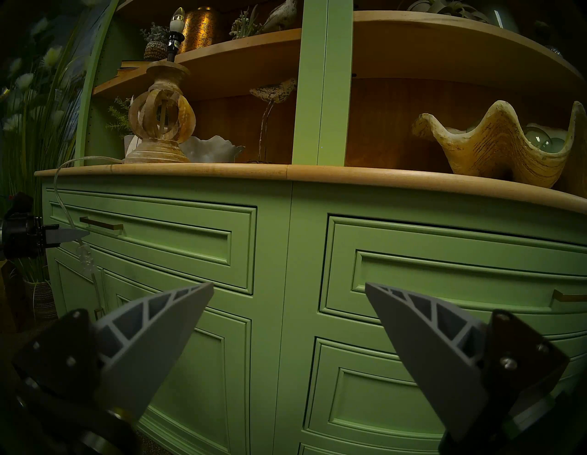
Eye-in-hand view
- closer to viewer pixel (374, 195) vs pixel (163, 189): pixel (374, 195)
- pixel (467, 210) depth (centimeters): 23.4
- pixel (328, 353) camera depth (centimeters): 31.1
